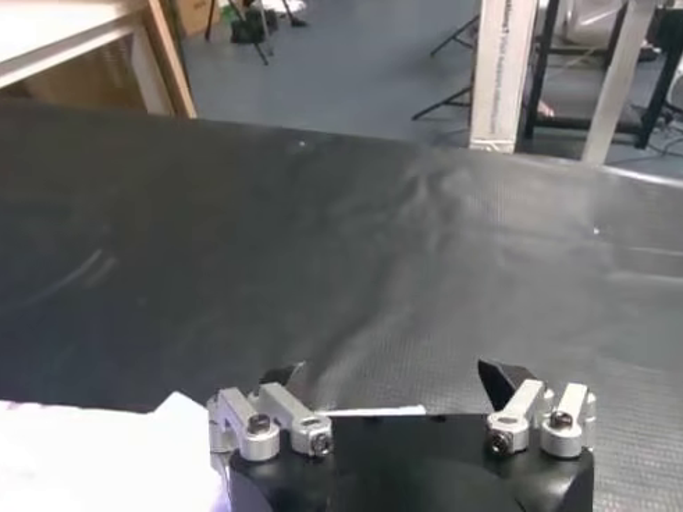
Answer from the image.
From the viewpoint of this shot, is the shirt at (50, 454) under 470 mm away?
yes
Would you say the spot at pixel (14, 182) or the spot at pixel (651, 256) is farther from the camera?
spot at pixel (14, 182)
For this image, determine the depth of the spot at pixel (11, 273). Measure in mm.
354
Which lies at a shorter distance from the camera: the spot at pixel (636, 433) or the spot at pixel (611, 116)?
spot at pixel (636, 433)
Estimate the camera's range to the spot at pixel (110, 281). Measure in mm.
339
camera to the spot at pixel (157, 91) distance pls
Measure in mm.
1218
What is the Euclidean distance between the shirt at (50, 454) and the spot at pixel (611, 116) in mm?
1364
